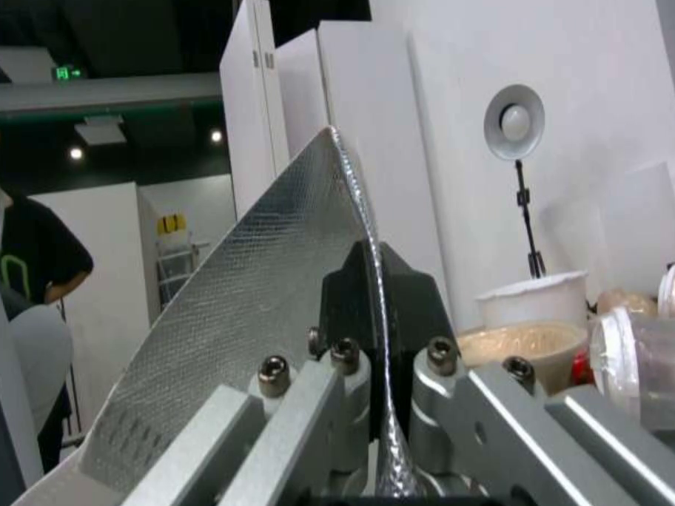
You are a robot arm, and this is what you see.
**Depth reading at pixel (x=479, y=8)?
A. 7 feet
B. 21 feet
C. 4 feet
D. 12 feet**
C.

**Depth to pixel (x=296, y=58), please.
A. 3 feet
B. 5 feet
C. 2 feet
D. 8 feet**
B.

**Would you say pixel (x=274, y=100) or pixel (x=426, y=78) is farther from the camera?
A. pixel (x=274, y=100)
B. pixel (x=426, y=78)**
B.

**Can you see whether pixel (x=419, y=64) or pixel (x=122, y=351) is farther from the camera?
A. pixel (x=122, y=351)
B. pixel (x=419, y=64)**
A.

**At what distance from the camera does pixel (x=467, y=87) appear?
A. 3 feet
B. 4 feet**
B.

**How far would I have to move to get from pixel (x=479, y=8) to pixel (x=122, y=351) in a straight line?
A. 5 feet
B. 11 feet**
B.

